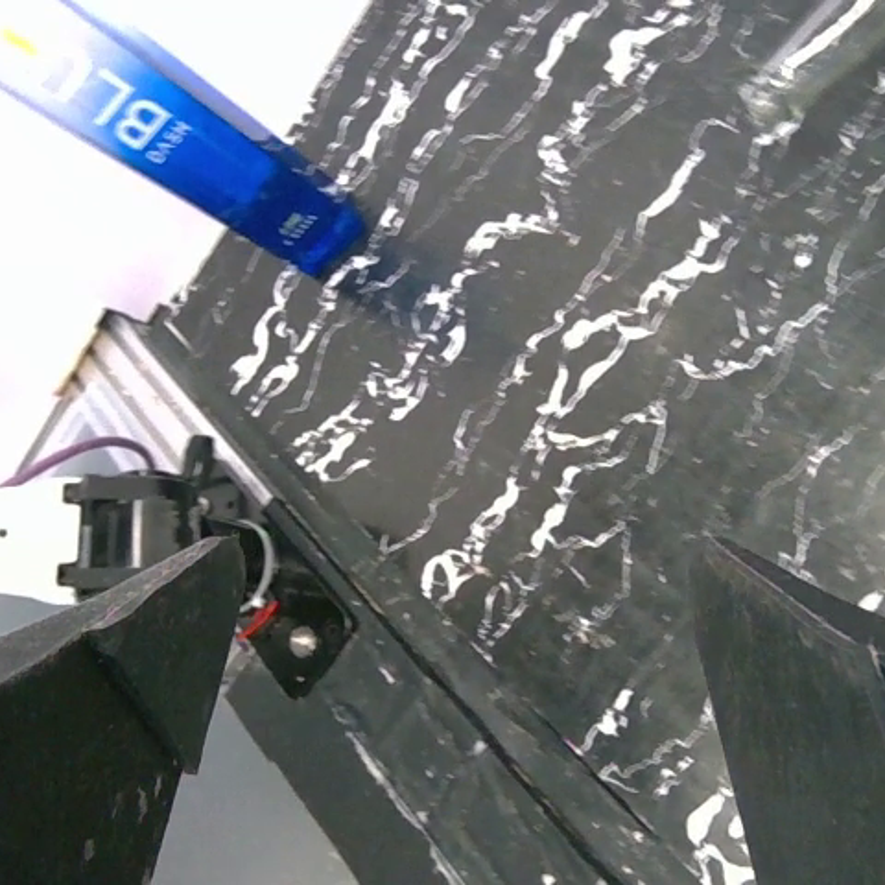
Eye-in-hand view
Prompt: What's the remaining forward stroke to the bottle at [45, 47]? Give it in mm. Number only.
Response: 344

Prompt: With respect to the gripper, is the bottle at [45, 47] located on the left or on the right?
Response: left

